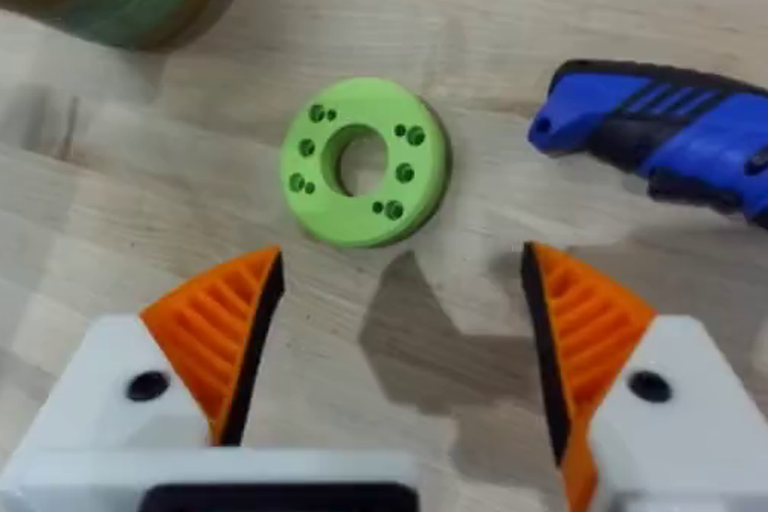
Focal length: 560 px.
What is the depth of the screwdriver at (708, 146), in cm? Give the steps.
Physical span ≈ 5.2 cm
Opposite edges: (693, 204), (728, 78)
Span in pixels = √((728 - 693)² + (204 - 78)²) = 131 px
Depth = focal length × physical span / span in pixels = 560 × 5.2 / 131 = 22.2 cm
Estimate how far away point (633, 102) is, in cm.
22.9
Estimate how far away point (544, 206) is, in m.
0.273
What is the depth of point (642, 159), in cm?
22.9
